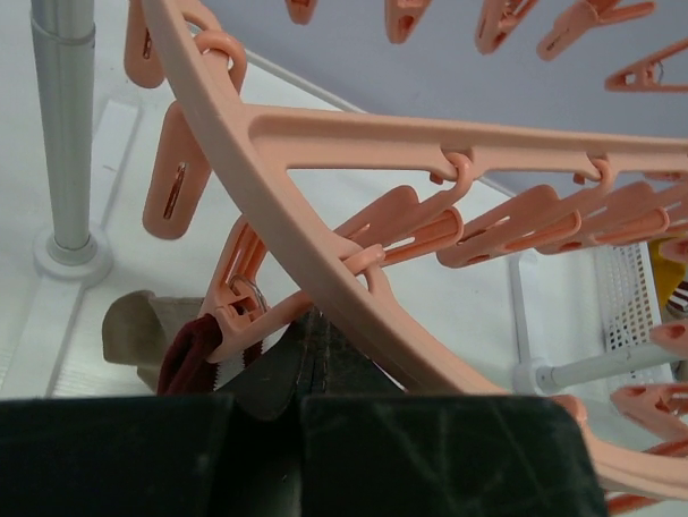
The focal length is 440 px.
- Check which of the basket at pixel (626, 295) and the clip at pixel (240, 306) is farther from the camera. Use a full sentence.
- In terms of distance to the camera, between the basket at pixel (626, 295) and the clip at pixel (240, 306) the larger belongs to the basket.
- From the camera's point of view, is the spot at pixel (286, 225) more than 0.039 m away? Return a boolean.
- true
